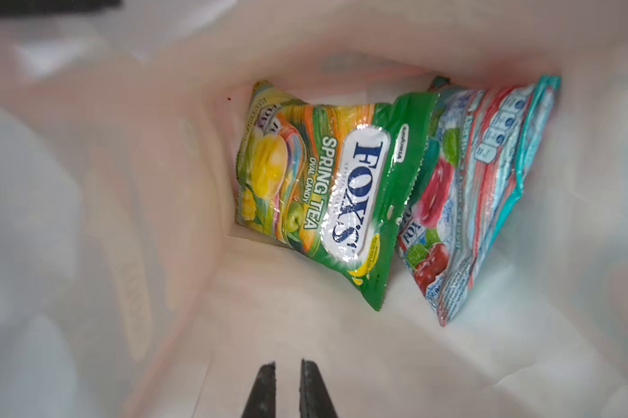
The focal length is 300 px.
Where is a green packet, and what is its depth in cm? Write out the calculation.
Location: (327, 163)
Endpoints: (236, 161), (408, 202)
Span in pixels = sqrt((408 - 236)^2 + (202 - 161)^2) = 177 px
Physical span: about 14.1 cm
Depth = focal length * physical span / span in pixels = 300 * 14.1 / 177 = 23.9 cm
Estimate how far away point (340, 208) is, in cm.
21.5
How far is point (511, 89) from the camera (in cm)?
16.7
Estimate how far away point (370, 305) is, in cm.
21.3
